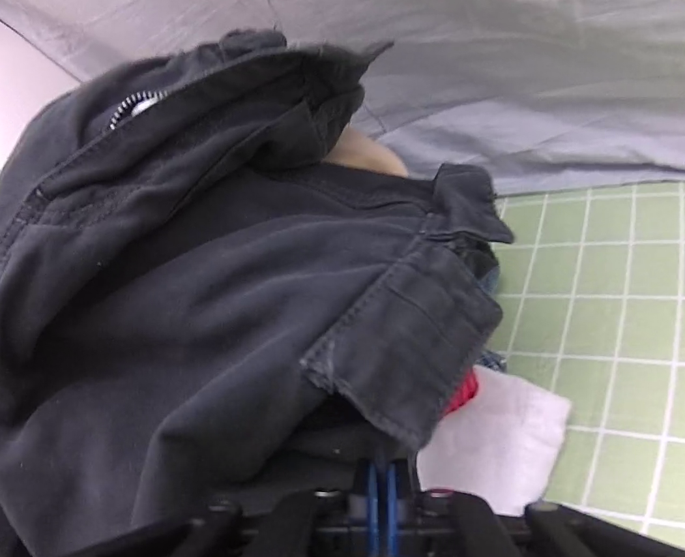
What's the camera depth reading for the grey sheet at column 506, row 29? Round it.
Answer:
Estimated at 29 centimeters.
Is the spot at pixel column 655, row 510 in front of the spot at pixel column 594, row 237, as seen from the camera? Return a boolean.
Answer:
True
How far into the scene is the white cloth at column 500, row 440, counting from the camera? Round it.
Answer:
Somewhere near 25 centimeters.
